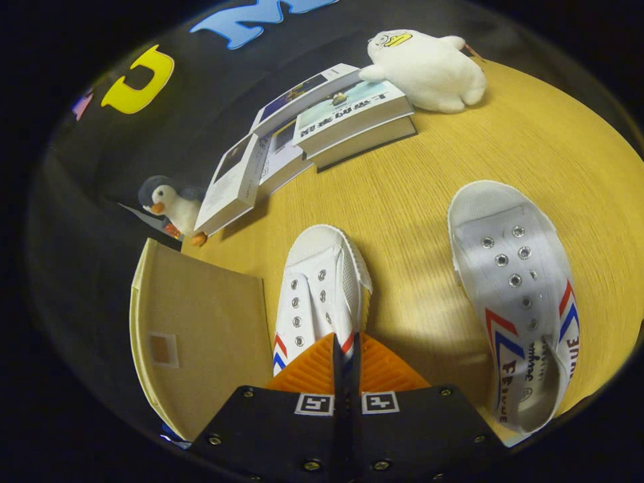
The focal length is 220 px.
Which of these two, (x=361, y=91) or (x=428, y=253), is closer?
(x=428, y=253)

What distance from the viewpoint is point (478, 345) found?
0.122 meters

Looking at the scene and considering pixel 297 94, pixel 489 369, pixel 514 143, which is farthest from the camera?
pixel 297 94

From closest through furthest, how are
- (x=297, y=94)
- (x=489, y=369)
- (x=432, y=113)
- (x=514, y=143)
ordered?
(x=489, y=369)
(x=514, y=143)
(x=432, y=113)
(x=297, y=94)

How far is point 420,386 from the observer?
2.76 inches

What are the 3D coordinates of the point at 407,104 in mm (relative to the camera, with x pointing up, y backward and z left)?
(187, -196, -92)

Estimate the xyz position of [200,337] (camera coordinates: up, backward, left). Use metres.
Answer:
(-0.107, -0.179, 0.127)

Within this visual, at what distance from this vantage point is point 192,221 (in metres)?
0.470

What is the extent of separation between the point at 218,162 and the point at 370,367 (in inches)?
32.39

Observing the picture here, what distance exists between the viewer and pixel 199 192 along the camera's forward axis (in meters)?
0.448

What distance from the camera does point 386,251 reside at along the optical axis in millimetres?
207

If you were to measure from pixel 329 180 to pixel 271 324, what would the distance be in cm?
23.7

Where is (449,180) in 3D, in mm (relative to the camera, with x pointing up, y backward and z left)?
(74, -189, -127)

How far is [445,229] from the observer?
17.7 cm

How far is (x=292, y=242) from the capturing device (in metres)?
0.298

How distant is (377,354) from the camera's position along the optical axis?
0.349 feet

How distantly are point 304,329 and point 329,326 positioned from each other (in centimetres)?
1.9

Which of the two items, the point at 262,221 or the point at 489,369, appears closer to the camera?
the point at 489,369

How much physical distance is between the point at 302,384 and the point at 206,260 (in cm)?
47.9

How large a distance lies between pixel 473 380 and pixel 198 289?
0.282 metres

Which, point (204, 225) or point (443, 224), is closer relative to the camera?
point (443, 224)

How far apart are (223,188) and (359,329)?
0.373m

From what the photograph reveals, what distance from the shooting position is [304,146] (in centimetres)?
27.1
